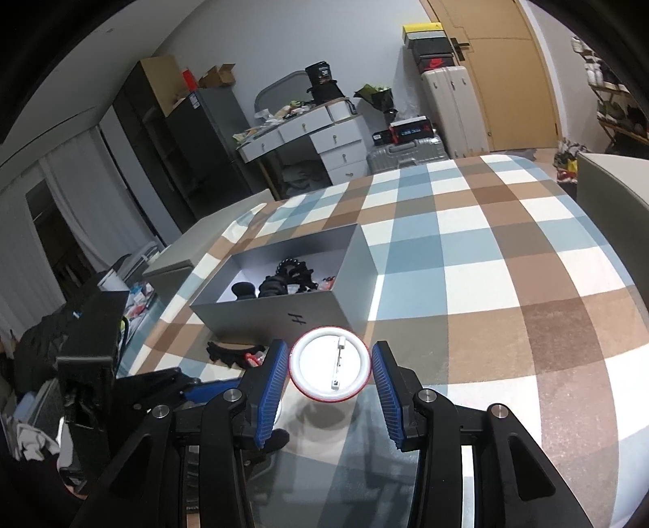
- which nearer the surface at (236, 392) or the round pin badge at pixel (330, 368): The surface at (236, 392)
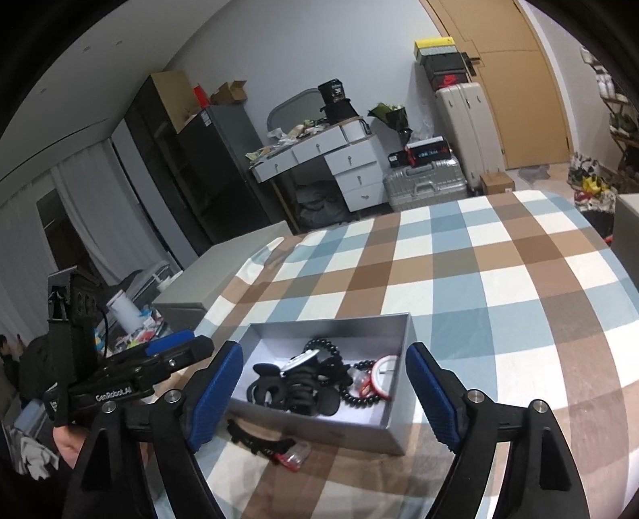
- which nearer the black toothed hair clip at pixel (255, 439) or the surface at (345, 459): The surface at (345, 459)
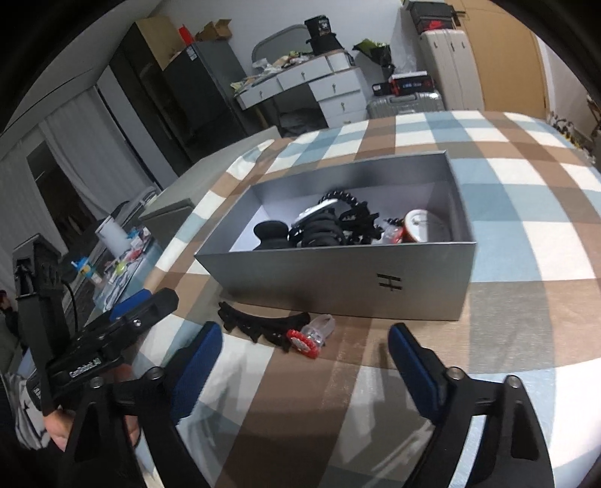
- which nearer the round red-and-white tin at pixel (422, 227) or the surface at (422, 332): The surface at (422, 332)
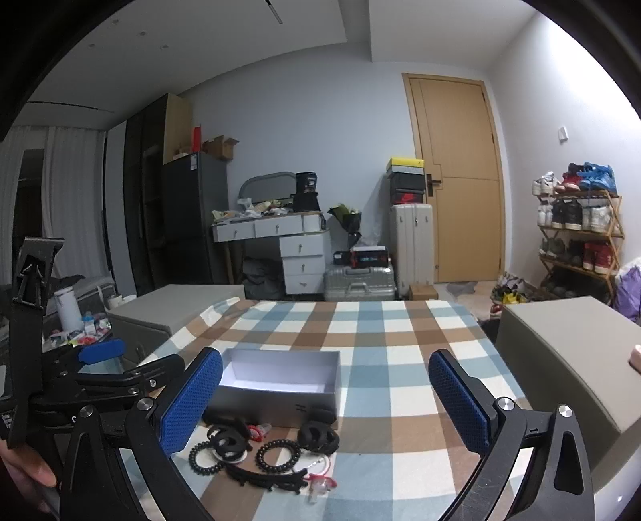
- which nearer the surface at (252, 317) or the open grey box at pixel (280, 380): The open grey box at pixel (280, 380)
